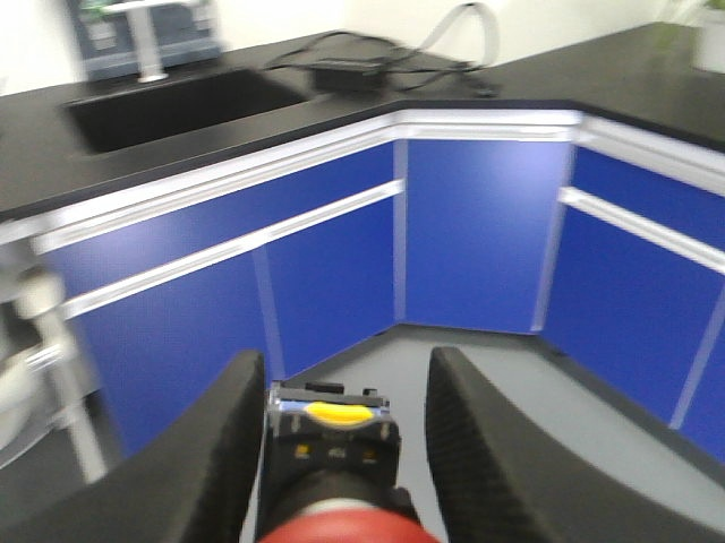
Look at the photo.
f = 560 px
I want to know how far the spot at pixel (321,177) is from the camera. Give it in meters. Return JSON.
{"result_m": 1.230}

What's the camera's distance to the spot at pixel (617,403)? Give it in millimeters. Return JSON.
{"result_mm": 1411}

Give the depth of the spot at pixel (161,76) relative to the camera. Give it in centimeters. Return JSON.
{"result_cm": 145.1}

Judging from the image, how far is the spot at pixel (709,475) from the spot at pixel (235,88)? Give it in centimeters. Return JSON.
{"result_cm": 145.2}

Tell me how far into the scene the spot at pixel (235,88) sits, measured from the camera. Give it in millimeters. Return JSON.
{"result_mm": 1488}

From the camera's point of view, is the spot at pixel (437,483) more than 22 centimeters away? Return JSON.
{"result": false}

